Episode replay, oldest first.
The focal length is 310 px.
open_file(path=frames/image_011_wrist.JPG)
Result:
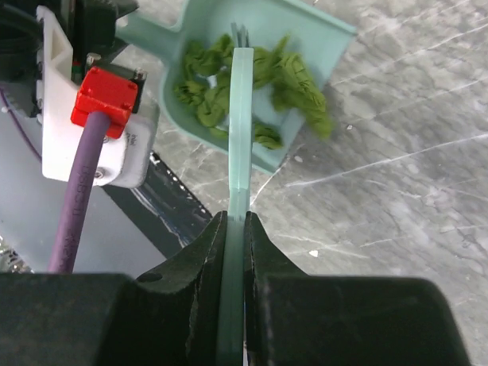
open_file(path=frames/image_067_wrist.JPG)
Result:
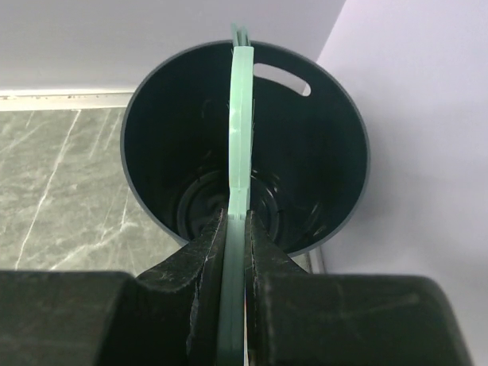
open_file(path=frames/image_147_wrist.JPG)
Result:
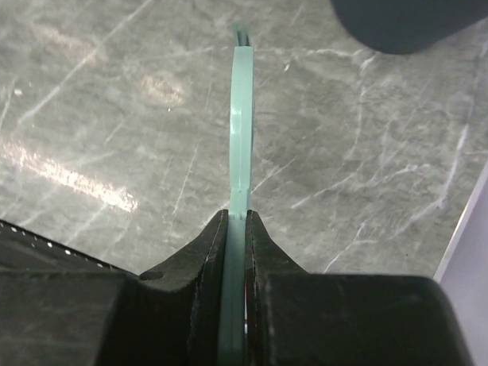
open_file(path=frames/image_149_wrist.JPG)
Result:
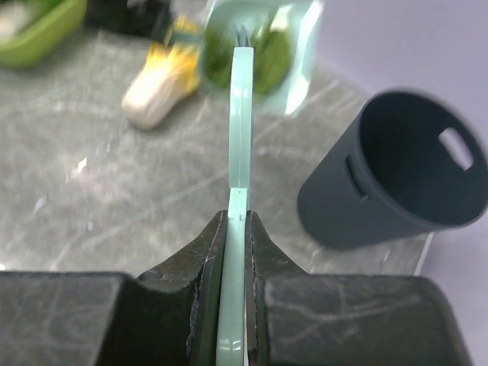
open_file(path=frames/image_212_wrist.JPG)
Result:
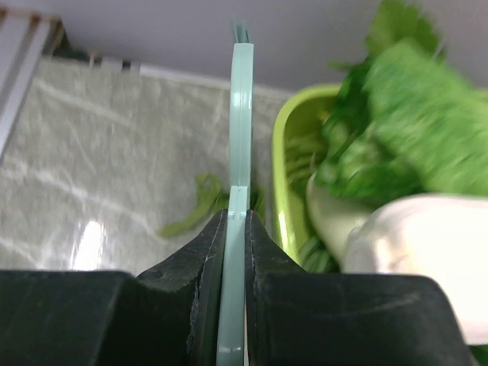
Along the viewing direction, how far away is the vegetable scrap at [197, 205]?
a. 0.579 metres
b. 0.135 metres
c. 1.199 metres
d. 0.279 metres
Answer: d.
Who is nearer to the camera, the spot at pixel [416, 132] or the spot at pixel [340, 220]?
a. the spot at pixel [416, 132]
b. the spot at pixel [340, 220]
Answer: a.
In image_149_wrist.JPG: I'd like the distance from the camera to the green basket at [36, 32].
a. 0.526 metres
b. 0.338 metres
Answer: a.
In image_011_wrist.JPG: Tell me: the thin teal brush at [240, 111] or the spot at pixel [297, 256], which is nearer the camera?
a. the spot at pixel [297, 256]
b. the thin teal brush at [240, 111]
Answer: b.
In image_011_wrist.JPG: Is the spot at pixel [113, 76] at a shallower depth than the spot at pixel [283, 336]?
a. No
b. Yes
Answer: a.
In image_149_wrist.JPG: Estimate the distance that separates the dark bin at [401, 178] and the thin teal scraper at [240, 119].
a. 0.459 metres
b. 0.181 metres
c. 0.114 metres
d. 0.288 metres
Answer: a.
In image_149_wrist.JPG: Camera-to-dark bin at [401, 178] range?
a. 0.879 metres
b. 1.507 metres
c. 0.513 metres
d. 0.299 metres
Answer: c.
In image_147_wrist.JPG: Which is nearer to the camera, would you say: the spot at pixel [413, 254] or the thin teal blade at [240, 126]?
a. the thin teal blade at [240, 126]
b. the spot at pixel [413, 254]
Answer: a.
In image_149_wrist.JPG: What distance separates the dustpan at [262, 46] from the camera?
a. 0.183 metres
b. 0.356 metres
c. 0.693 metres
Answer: b.
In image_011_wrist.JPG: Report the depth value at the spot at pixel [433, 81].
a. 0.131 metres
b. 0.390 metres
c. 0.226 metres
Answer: c.
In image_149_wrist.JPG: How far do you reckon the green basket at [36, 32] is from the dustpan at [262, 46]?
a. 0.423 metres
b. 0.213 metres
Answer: a.
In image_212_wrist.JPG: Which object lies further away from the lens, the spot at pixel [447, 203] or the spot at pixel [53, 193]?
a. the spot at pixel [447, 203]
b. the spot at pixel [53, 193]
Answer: b.
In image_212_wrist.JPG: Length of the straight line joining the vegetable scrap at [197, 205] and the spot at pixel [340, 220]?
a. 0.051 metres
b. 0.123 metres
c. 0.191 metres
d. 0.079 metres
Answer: b.
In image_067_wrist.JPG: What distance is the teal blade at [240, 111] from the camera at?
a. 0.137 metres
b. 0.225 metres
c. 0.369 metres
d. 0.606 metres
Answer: a.
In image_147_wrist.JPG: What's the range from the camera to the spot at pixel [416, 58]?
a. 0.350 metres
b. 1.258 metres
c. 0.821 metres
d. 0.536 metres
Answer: a.
